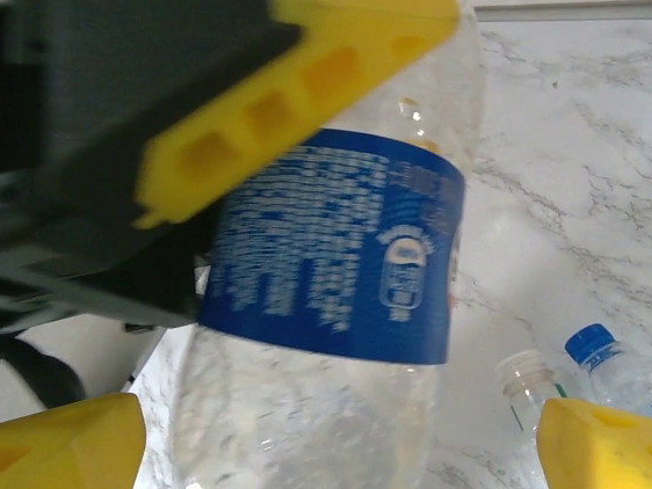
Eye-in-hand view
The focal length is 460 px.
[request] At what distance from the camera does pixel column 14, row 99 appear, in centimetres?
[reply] Estimated at 7.5 centimetres.
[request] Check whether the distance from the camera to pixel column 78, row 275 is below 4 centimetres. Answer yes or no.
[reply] No
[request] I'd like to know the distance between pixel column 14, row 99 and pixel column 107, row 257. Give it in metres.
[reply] Close to 0.031 metres.
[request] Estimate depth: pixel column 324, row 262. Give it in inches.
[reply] It's about 3.2 inches away.
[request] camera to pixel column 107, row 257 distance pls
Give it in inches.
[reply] 2.8 inches, roughly.
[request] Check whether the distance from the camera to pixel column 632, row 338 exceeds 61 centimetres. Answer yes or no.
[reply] No
